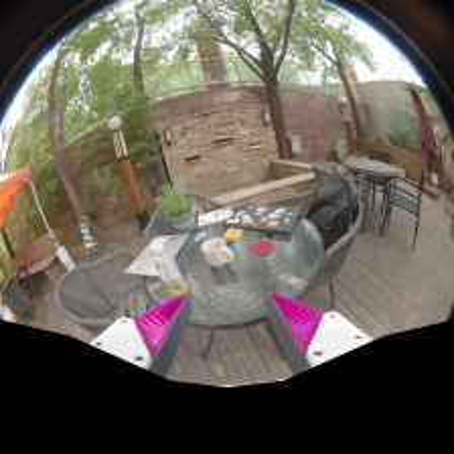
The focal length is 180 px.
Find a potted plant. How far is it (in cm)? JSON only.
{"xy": [173, 203], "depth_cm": 91.6}
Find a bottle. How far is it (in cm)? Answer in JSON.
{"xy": [167, 270], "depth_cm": 52.2}
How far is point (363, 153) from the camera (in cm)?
363.8
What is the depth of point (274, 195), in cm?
230.9
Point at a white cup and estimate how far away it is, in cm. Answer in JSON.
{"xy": [215, 252], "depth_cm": 60.6}
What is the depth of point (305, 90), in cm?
326.0
